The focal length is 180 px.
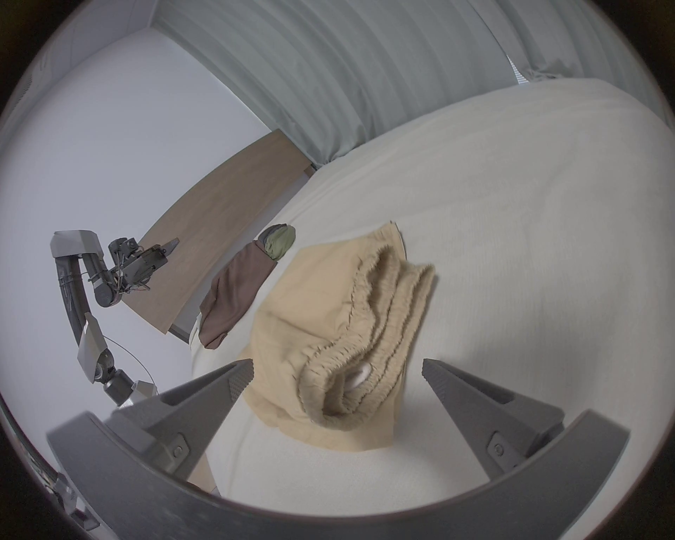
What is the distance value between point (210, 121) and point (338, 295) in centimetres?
149.4

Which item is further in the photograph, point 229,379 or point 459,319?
point 459,319

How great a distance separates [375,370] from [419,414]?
0.154ft

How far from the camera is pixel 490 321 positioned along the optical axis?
0.347ft

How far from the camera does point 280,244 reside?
1.669 feet

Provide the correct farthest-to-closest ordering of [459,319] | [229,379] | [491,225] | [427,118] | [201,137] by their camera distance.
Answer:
[201,137], [427,118], [491,225], [459,319], [229,379]

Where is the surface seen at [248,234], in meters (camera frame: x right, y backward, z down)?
(-0.535, -1.022, -0.218)

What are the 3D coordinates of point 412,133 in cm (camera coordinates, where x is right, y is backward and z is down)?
(28.8, -56.0, -52.0)

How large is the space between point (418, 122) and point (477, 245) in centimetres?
88.7

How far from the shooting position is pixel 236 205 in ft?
3.151

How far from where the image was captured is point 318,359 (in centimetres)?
12.2

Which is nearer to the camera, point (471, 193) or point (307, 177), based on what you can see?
point (471, 193)

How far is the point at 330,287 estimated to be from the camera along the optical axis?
0.229 metres

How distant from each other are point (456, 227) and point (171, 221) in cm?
115.8

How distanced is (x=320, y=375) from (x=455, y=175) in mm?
323

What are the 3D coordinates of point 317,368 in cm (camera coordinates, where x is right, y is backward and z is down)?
(-1.3, -11.6, 6.7)

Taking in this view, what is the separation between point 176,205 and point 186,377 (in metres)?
0.920

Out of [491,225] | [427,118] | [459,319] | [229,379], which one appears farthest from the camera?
[427,118]

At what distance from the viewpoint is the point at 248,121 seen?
41.16 inches

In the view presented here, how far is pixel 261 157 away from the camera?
42.11 inches

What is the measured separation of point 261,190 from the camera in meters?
1.064

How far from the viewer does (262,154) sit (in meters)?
1.071

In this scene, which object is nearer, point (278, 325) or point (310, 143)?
point (278, 325)
